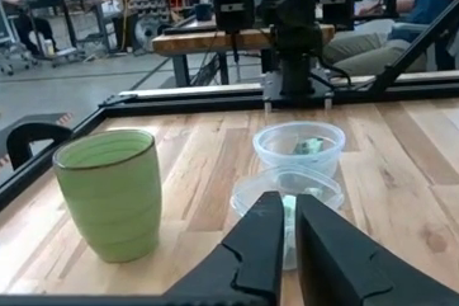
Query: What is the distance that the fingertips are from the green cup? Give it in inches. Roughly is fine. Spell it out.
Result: ten inches
